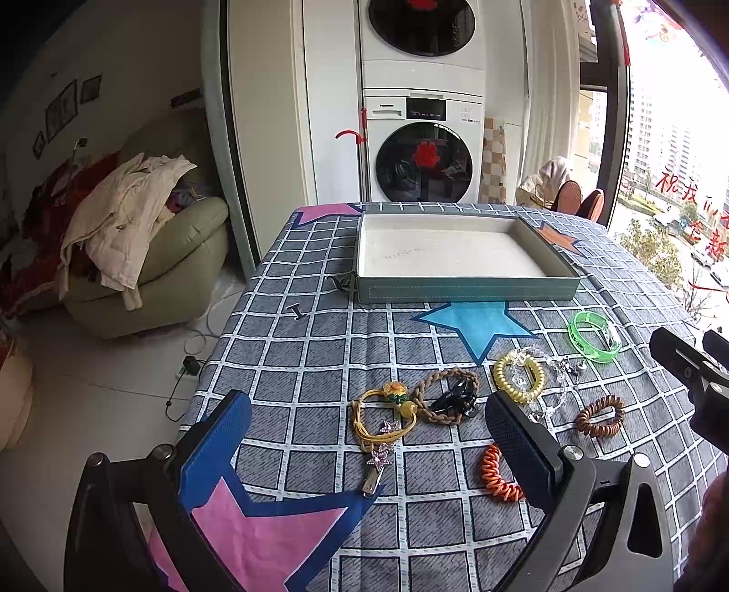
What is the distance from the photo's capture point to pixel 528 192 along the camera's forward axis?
97.0cm

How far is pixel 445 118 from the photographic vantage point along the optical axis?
1076mm

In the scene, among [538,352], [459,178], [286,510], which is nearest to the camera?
[286,510]

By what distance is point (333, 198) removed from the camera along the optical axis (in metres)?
1.379

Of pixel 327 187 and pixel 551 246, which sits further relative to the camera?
pixel 327 187

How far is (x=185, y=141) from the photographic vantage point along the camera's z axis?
945mm

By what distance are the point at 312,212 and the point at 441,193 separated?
991mm

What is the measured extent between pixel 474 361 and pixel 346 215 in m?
0.407

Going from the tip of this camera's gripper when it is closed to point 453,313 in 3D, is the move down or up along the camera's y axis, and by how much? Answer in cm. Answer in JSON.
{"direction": "up", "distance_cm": 3.2}

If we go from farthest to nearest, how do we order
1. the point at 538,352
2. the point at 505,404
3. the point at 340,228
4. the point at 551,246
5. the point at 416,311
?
the point at 340,228
the point at 551,246
the point at 416,311
the point at 538,352
the point at 505,404

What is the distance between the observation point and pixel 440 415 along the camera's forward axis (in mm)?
199

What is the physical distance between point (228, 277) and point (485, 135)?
1556mm

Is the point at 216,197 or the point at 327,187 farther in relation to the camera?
the point at 327,187

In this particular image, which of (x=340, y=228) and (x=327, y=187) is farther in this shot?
(x=327, y=187)

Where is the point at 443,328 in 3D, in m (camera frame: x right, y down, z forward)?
(0.078, 0.017, 0.281)

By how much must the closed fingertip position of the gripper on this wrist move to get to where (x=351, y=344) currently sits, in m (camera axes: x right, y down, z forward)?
(-0.016, -0.003, 0.137)

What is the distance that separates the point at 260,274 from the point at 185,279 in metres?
0.704

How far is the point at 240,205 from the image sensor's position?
1.065 m

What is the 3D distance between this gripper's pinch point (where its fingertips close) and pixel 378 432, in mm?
87

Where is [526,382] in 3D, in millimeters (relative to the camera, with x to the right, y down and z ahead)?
(143, 64, 219)

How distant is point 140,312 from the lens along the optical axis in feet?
2.848

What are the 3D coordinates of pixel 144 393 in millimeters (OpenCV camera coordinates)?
(-886, 324, 822)

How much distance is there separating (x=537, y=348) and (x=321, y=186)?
1342mm

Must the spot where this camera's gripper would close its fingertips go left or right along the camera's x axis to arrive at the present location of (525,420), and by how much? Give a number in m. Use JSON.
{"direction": "right", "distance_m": 0.053}

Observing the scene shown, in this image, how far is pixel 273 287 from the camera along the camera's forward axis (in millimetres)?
355

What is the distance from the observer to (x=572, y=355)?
23.7 centimetres

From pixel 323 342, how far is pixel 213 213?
96.2 cm
